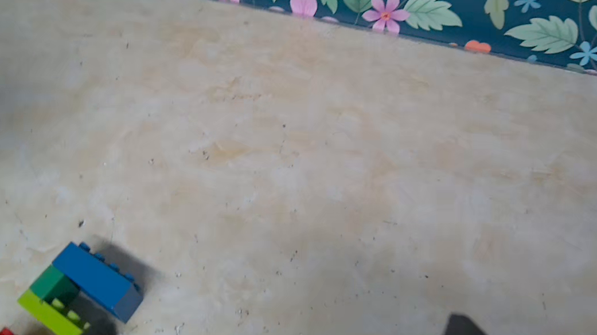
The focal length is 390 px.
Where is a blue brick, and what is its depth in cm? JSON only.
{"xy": [109, 287], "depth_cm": 27.8}
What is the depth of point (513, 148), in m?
0.393
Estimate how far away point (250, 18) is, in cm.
56.9
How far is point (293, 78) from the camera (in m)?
0.474
